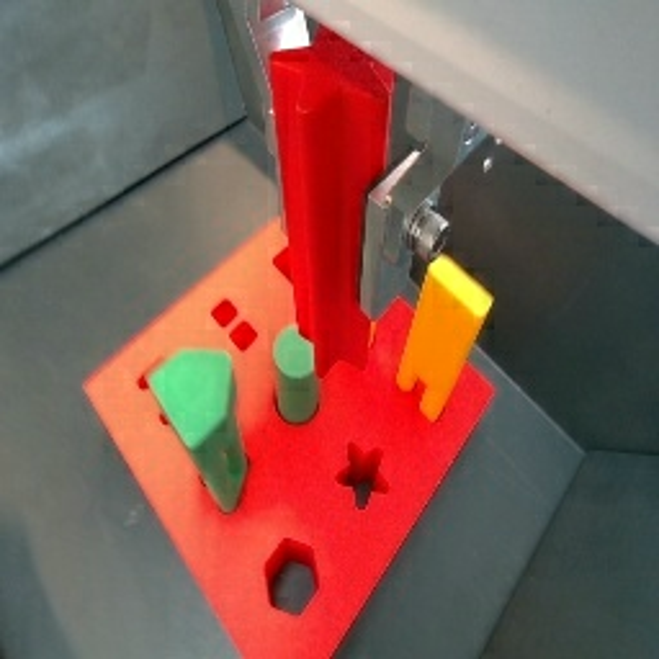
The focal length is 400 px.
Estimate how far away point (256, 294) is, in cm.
35.2
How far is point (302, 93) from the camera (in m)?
0.103
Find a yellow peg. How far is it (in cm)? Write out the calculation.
Pixel: (451, 310)
Opposite edges: (413, 327), (466, 352)
Size in pixels = sqrt((466 - 413)^2 + (352 - 327)^2) = 59 px
Physical size: about 3.8 cm
Depth = focal length * physical size / size in pixels = 400 * 3.8 / 59 = 25.8 cm
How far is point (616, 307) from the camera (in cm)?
29.3
